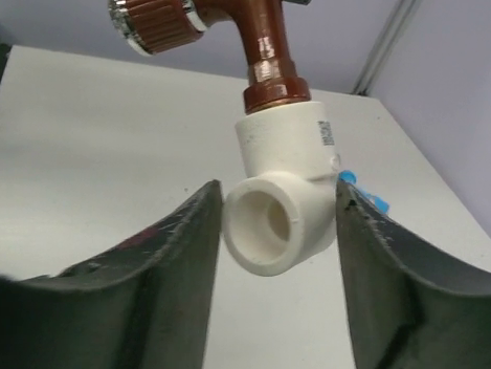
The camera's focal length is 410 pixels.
Rotate this image 180 degrees: would the white elbow fitting then appear higher than the red-brown faucet?
yes

For the quickest grab of the red-brown faucet, should the gripper parked at the left or right edge of the picture be used?
left

If something were placed exactly halfway between the white elbow fitting and the red-brown faucet, would it appear to the left of the white elbow fitting?
yes

